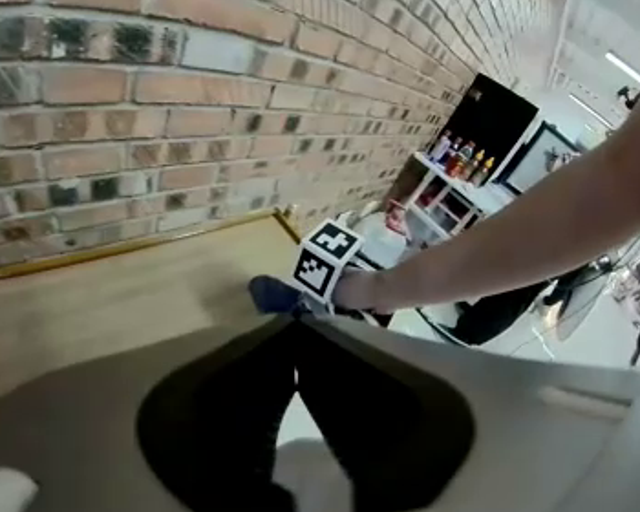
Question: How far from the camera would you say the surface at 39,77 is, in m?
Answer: Estimated at 0.172m.

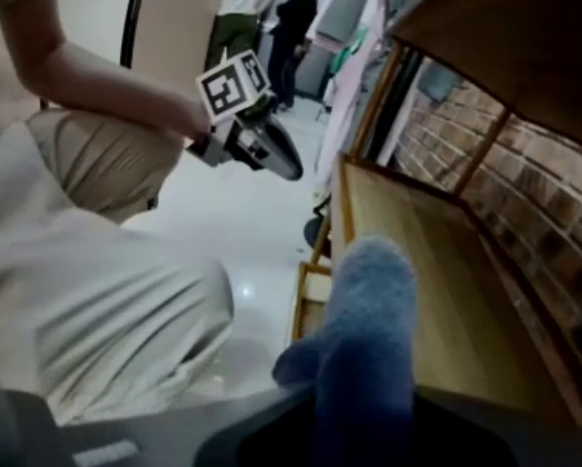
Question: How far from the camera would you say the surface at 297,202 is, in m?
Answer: Estimated at 1.184m.

